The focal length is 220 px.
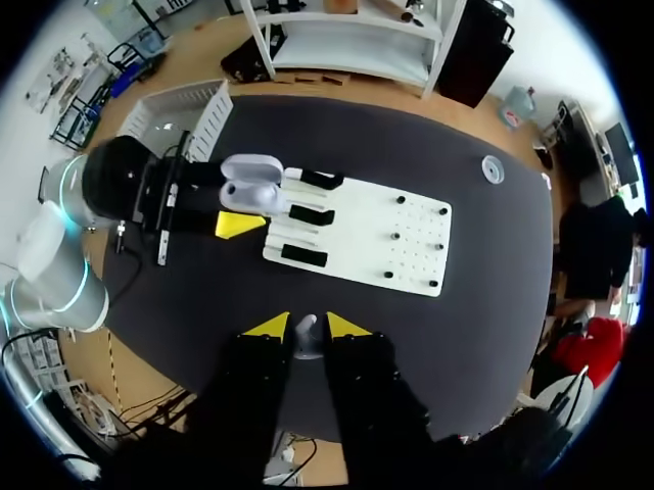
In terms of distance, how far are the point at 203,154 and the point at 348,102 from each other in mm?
310

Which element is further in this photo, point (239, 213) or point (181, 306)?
point (181, 306)

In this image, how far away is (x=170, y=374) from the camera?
32.5cm

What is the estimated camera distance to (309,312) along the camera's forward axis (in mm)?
325

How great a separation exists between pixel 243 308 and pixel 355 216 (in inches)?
9.30

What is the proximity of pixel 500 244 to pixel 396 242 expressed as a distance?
0.774 ft

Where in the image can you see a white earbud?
(305, 335)

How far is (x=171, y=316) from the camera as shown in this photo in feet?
1.123

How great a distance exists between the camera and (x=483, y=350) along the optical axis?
282 millimetres

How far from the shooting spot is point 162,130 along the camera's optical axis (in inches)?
16.57

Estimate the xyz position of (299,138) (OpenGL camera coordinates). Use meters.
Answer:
(-0.027, 0.186, -0.370)

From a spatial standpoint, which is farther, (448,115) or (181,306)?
(448,115)

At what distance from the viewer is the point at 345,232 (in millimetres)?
333

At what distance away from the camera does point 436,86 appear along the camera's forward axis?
3.905ft

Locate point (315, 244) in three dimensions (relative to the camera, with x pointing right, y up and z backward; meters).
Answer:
(0.001, -0.009, -0.334)

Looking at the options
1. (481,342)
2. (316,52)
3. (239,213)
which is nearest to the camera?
(239,213)

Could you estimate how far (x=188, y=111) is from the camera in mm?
419

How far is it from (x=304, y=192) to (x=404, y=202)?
16.6cm
